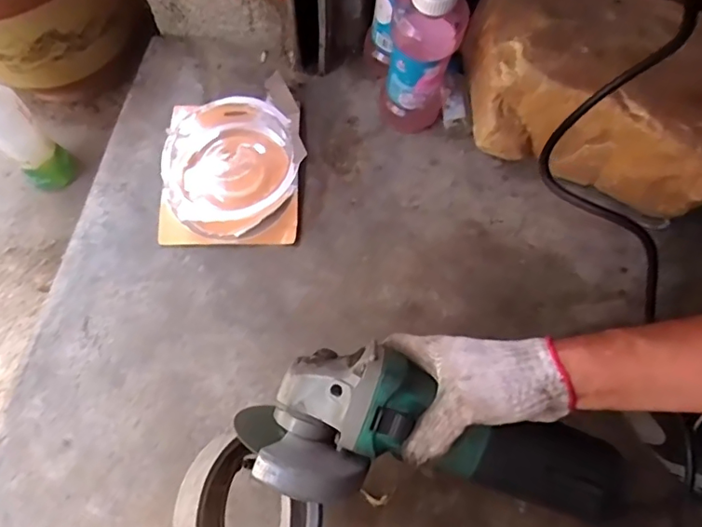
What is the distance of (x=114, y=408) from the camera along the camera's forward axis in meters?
0.54

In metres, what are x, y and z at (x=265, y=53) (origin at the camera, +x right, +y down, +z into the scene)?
(-0.111, -0.271, 0.703)

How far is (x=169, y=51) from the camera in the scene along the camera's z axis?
700 millimetres

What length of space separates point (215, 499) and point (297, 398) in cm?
8.9

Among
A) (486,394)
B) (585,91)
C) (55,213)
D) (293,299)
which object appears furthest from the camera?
(55,213)

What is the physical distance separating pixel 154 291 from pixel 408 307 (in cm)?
27.9

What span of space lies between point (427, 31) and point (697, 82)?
0.27m

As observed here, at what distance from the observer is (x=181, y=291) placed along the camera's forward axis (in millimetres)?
591

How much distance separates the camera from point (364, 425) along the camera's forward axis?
0.38 metres

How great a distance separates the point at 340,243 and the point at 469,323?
0.546 ft

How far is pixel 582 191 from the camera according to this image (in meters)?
0.65

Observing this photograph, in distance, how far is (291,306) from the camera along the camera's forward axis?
0.58m

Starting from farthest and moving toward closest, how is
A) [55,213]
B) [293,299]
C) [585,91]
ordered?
1. [55,213]
2. [293,299]
3. [585,91]

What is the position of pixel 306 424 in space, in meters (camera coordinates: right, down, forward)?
(-0.032, 0.117, 0.392)

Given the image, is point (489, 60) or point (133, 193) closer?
point (489, 60)

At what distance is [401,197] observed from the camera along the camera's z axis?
0.63 metres

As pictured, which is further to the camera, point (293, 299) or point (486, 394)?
point (293, 299)

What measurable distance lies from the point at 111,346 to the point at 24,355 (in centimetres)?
9.3

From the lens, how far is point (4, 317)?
610 millimetres

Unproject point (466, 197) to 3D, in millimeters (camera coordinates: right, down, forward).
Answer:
(134, -76, 633)

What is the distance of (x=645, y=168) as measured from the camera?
1.792 feet

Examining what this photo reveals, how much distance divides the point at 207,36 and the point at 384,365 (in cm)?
52.1
